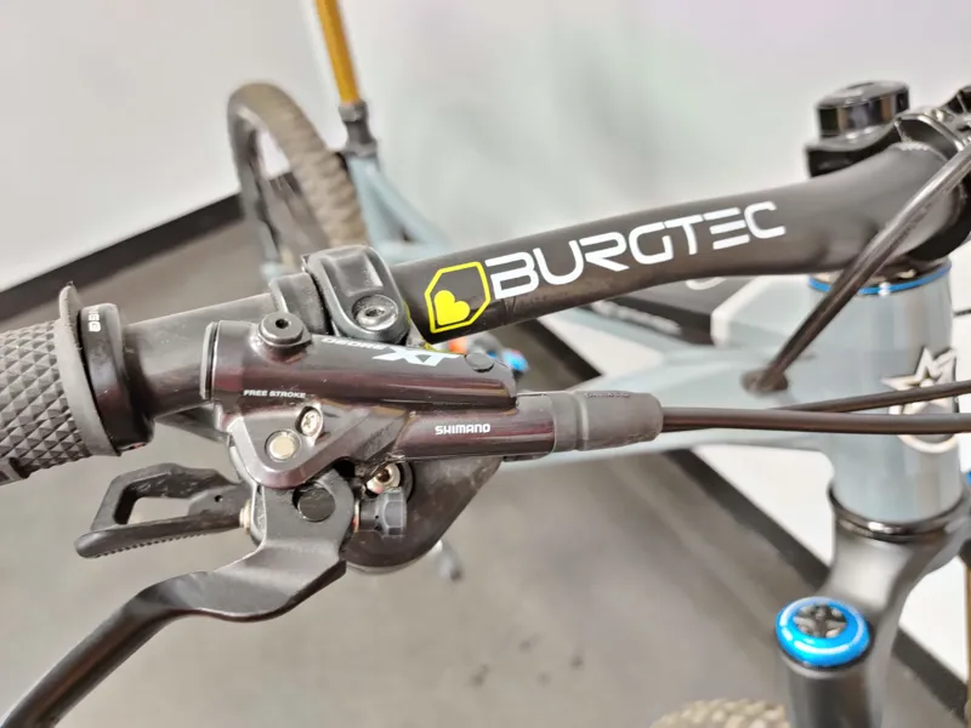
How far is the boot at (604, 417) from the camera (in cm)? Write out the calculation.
Opposite edges: (553, 421), (662, 416)
Actual size ~ 2.6 cm
Apparent size = sqrt((662 - 553)**2 + (421 - 416)**2) = 109 px
Focal length ~ 760 px
Depth = focal length * actual size / apparent size = 760 * 2.6 / 109 = 18.1 cm
